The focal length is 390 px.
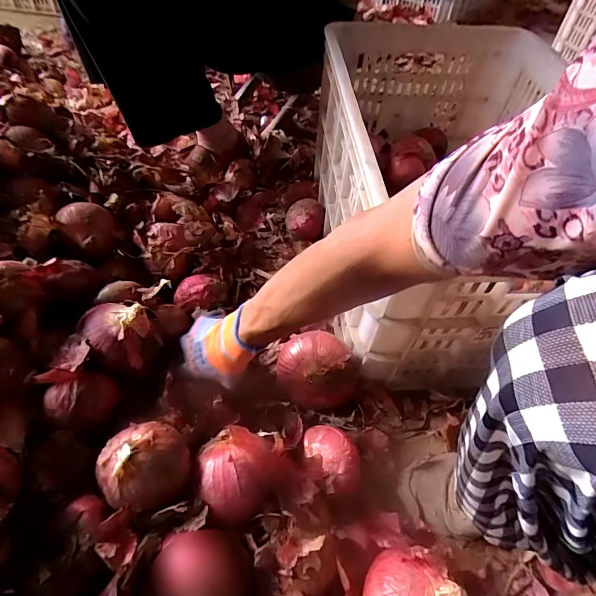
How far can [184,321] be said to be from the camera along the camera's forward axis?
551 millimetres

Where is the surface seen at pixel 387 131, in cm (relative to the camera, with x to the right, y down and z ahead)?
(17.5, -32.7, 76.3)

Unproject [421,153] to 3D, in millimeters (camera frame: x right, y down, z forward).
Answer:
(203, -238, 642)

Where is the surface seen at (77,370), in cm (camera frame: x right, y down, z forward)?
(-22.7, 7.5, 40.1)

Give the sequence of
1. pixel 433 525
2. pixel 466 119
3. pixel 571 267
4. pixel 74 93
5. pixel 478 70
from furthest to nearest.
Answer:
pixel 74 93 → pixel 466 119 → pixel 478 70 → pixel 433 525 → pixel 571 267

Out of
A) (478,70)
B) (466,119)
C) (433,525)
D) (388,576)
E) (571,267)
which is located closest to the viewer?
(571,267)

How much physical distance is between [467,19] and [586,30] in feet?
1.763

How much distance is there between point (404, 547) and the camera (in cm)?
39.4

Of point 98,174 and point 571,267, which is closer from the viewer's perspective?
point 571,267

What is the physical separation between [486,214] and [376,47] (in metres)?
0.583

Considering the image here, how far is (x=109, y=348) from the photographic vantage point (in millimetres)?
433

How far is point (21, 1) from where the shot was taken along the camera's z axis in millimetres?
1439

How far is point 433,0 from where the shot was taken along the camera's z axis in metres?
1.346

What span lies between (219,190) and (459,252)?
0.609 m

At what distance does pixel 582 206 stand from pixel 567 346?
0.062 meters

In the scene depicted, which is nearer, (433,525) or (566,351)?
(566,351)

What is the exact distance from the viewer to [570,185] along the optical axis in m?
0.170

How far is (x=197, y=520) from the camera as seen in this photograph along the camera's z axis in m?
0.368

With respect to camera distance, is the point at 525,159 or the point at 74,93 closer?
the point at 525,159

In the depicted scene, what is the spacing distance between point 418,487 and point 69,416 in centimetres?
39.2

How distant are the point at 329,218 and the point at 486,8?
1.489 m

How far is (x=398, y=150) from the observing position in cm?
64.9

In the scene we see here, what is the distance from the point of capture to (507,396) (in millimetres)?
184
